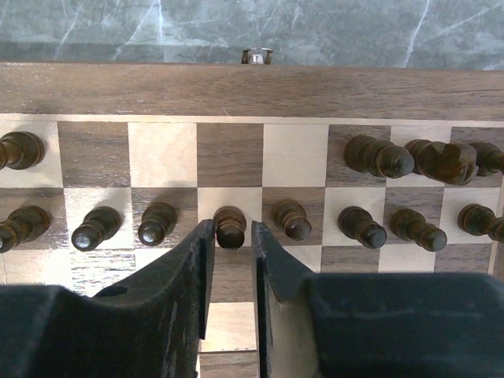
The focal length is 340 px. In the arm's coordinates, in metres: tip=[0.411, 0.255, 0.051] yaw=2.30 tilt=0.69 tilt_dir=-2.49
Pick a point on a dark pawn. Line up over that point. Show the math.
Dark pawn: pixel (25, 224)
Going straight down, the gripper lands at: (233, 230)
Error right in the image ≈ -0.089 m
Error up in the image ≈ 0.003 m
Image right, in the arm's axes = (cos(yaw), sin(yaw)) = (cos(2.30), sin(2.30)) = (-0.666, 0.746)
Image up, in the arm's axes = (-sin(yaw), cos(yaw)) = (-0.746, -0.666)
Move = error right × image right + error up × image up = -0.089 × (-0.666, 0.746) + 0.003 × (-0.746, -0.666) = (0.057, -0.068) m
Goal = tip + move = (0.411, 0.255) + (0.057, -0.068) = (0.468, 0.187) m
Length of the move = √(0.057² + (-0.068)²) = 0.089 m
Lined up already (within 0.02 m)? 0.089 ≥ 0.02, so no
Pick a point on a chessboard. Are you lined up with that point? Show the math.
Chessboard: pixel (201, 138)
Going straight down, the gripper lands at: (233, 230)
Error right in the image ≈ -0.014 m
Error up in the image ≈ 0.040 m
Image right, in the arm's axes = (cos(yaw), sin(yaw)) = (cos(2.30), sin(2.30)) = (-0.666, 0.746)
Image up, in the arm's axes = (-sin(yaw), cos(yaw)) = (-0.746, -0.666)
Move = error right × image right + error up × image up = -0.014 × (-0.666, 0.746) + 0.040 × (-0.746, -0.666) = (-0.021, -0.037) m
Goal = tip + move = (0.411, 0.255) + (-0.021, -0.037) = (0.390, 0.218) m
Length of the move = √((-0.021)² + (-0.037)²) = 0.043 m
Lined up (within 0.02 m)? 0.043 ≥ 0.02, so no
